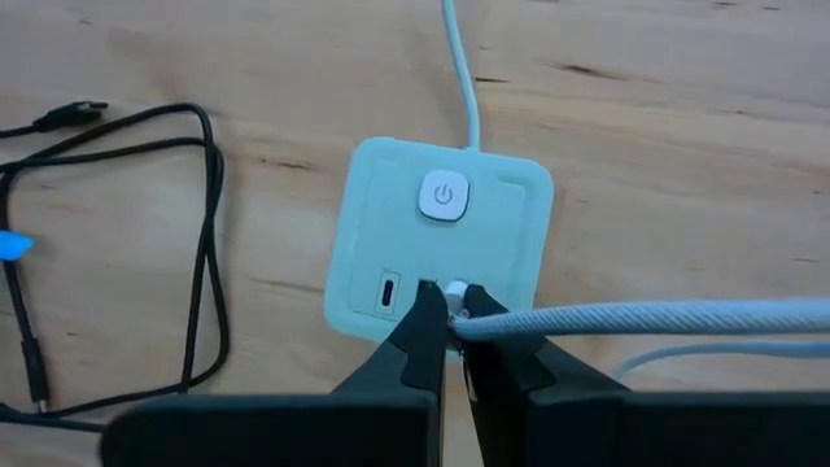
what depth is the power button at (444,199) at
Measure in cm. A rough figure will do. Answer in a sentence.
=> Seen from the camera, the power button at (444,199) lies at a depth of 13 cm.
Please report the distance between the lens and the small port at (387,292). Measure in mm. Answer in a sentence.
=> From the lens, the small port at (387,292) is about 135 mm away.
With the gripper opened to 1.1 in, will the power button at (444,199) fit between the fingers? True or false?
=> true
